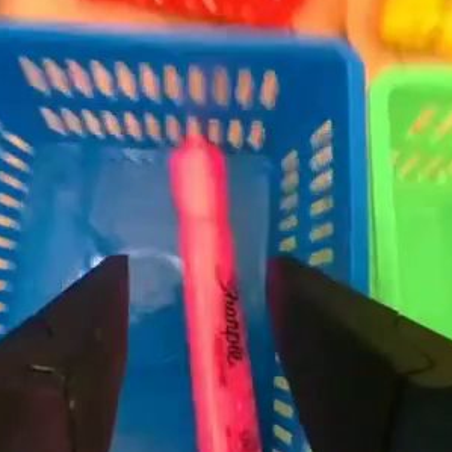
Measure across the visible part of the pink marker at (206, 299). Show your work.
Actual size ≈ 1.6 cm
Edges: (185, 302), (238, 297)
Size in the image = √((238 − 185)² + (302 − 297)²) = 53 px
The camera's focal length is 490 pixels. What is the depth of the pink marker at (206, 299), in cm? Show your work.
Depth = focal length × actual size / size in the image = 490 × 1.6 / 53 = 14.8 cm
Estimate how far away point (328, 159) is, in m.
0.129
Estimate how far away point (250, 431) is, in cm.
14.1
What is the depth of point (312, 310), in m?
0.082
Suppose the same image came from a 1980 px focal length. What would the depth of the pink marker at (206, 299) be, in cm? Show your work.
Depth = focal length × actual size / size in the image = 1980 × 1.6 / 53 = 59.8 cm
